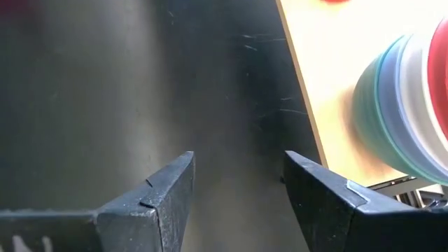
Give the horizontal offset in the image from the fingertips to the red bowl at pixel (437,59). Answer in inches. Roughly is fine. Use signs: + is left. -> -5
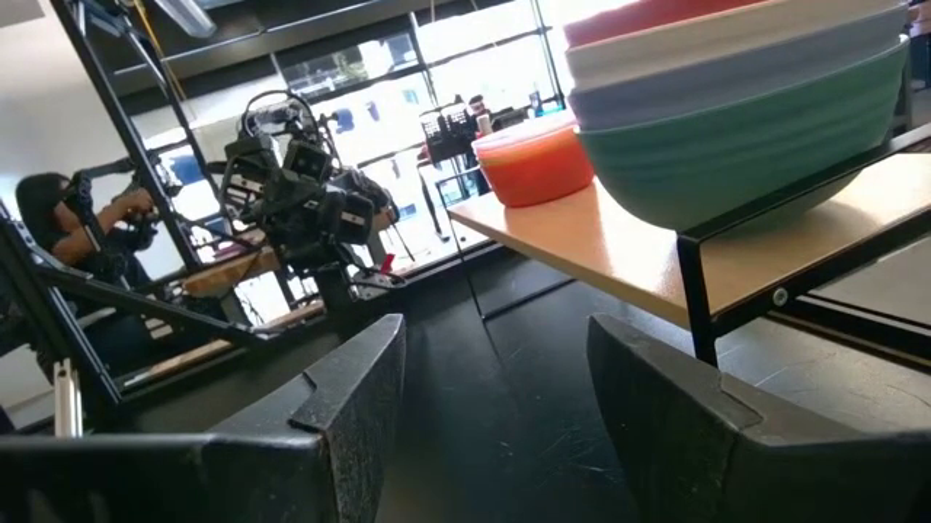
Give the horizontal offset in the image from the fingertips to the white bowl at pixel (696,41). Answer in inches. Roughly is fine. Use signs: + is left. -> -3
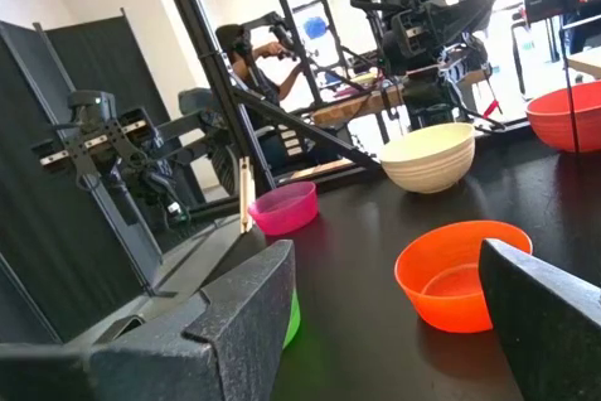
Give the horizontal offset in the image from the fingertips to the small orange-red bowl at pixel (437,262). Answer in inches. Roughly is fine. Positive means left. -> -3
